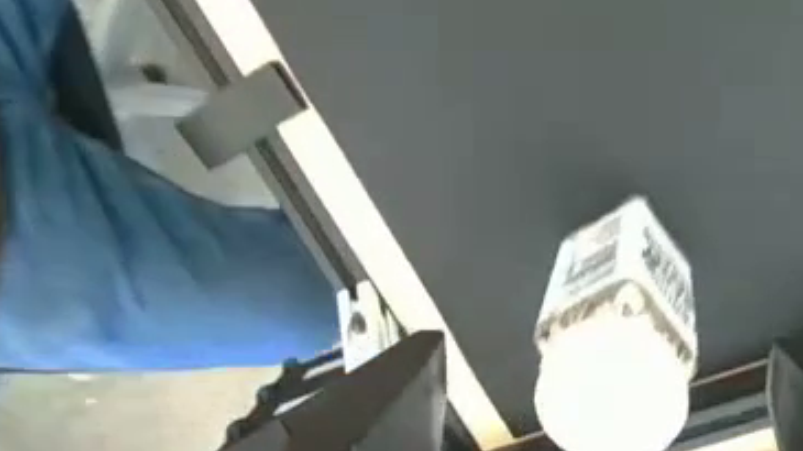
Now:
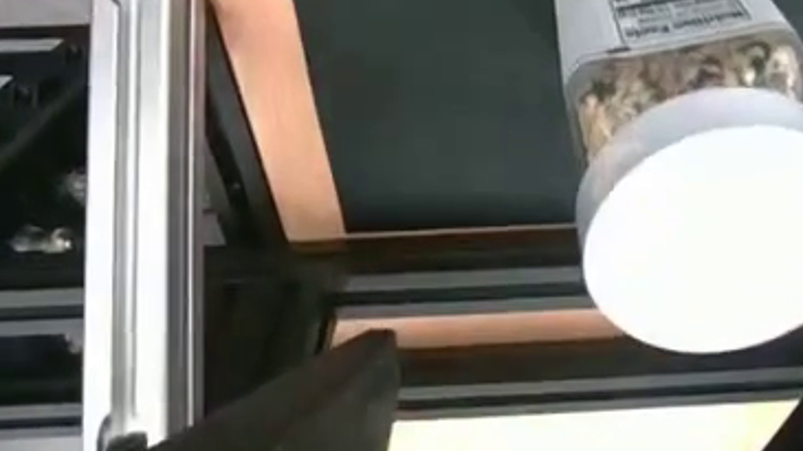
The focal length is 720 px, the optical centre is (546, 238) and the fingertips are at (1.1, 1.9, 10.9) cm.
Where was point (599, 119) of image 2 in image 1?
[545, 349]
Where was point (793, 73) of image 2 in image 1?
[633, 300]
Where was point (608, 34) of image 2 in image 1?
[558, 298]
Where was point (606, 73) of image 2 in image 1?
[546, 326]
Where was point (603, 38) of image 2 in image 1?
[555, 301]
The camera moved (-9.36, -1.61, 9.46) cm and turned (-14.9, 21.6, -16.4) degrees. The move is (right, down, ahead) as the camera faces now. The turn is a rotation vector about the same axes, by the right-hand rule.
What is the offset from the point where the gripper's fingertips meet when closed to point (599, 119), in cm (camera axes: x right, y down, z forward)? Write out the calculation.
In image 1: (545, 349)
Lens distortion: small
Corrected for the turn = (545, 349) rotated by (14.9, -21.6, 16.4) degrees = (256, 116)
Parallax in x = 256 − 599 = -343 px
Pixels from centre = 256 − 546 = -290 px
Depth = (focal length × move right − pixels from centre × move ahead) ÷ parallax = (720 × (-9.36) − (-290) × 9.46) ÷ (-343) = (-6739.2 − (-2743.4)) ÷ (-343) = -3995.8 ÷ (-343) = 11.6 cm
Right of the camera = (x − centre x) × depth ÷ focal length = (599 − 546) × 11.6 ÷ 720 = 0.9 cm
Down from the camera = (y − centre y) × depth ÷ focal length = (119 − 238) × 11.6 ÷ 720 = -1.9 cm
From the fingertips = (right, down, depth) − fingertips = (0.9, -1.9, 11.6) − (1.1, 1.9, 10.9) = (-0.2, -3.8, 0.7) cm
Would closing now pinch that exact spot? no
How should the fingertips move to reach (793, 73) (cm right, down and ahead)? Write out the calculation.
In image 1: (633, 300)
Lens distortion: small
Corrected for the turn = (633, 300) rotated by (14.9, -21.6, 16.4) degrees = (364, 93)
Parallax in x = 364 − 793 = -429 px
Pixels from centre = 364 − 546 = -182 px
Depth = (focal length × move right − pixels from centre × move ahead) ÷ parallax = (720 × (-9.36) − (-182) × 9.46) ÷ (-429) = (-6739.2 − (-1721.72)) ÷ (-429) = -5017.48 ÷ (-429) = 11.7 cm
Right of the camera = (x − centre x) × depth ÷ focal length = (793 − 546) × 11.7 ÷ 720 = 4.0 cm
Down from the camera = (y − centre y) × depth ÷ focal length = (73 − 238) × 11.7 ÷ 720 = -2.7 cm
From the fingertips = (right, down, depth) − fingertips = (4.0, -2.7, 11.7) − (1.1, 1.9, 10.9) = (2.9, -4.6, 0.8) cm
Would closing now pinch that exact spot? no
